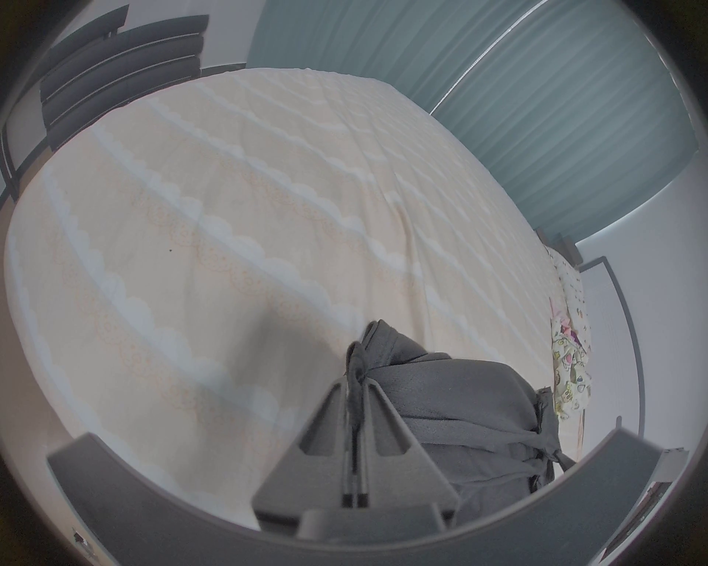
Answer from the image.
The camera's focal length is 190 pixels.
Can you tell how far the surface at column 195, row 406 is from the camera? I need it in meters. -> It's 0.073 m away.
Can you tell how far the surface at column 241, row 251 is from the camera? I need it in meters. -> It's 0.118 m away.
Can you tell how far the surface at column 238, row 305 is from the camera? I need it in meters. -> It's 0.105 m away.
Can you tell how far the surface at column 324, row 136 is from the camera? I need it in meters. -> It's 0.218 m away.
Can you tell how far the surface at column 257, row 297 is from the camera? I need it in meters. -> It's 0.113 m away.
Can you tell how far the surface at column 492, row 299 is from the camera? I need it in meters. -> It's 0.259 m away.
